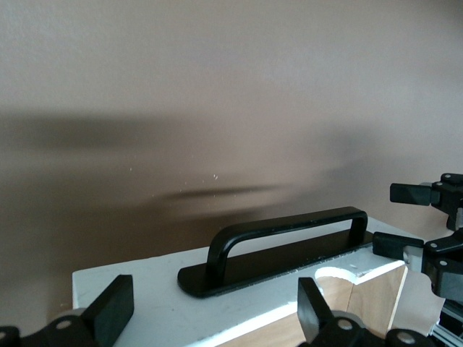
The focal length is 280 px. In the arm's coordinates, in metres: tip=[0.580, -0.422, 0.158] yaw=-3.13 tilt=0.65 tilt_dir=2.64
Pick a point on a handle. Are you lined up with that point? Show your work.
Handle: pixel (288, 223)
Going straight down, the gripper lands at: (137, 188)
Offset right in the image ≈ 0.089 m
Offset up in the image ≈ -0.008 m
Image right, in the arm's axes = (cos(yaw), sin(yaw)) = (cos(-3.13), sin(-3.13)) = (-1.000, -0.012)
Image up, in the arm's axes = (-sin(yaw), cos(yaw)) = (0.012, -1.000)
Move = offset right × image right + offset up × image up = 0.089 × (-1.000, -0.012) + (-0.008) × (0.012, -1.000) = (-0.089, 0.007) m
New position = tip + move = (0.580, -0.422) + (-0.089, 0.007) = (0.491, -0.415) m
Distance to move = √((-0.089)² + 0.007²) = 0.089 m
Lined up (within 0.02 m)? 0.089 ≥ 0.02, so no
